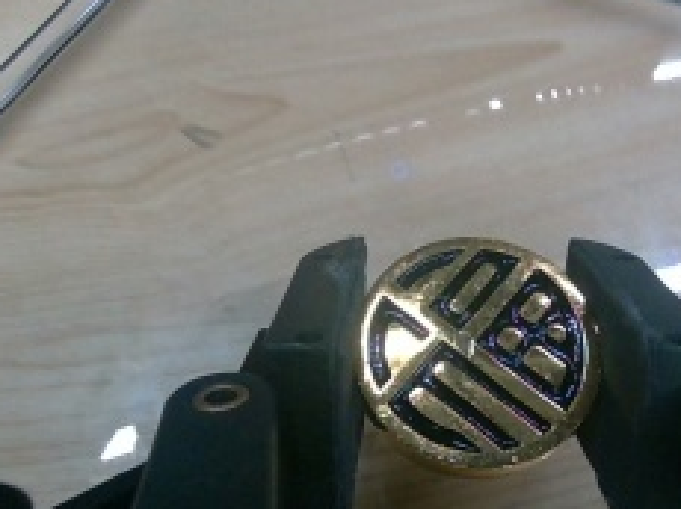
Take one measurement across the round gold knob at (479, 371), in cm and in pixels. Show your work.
Actual size ≈ 3.0 cm
Edges: (479, 238), (479, 469)
Size in pixels = 469 - 238 = 231 px
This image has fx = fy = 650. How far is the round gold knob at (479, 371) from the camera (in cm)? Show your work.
Distance = focal length × actual size / size in pixels = 650 × 3.0 / 231 = 8.4 cm
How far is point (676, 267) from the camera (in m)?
0.137
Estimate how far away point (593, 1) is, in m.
0.178
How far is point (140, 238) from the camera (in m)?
0.138
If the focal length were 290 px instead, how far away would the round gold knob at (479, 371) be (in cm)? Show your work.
Distance = focal length × actual size / size in pixels = 290 × 3.0 / 231 = 3.8 cm
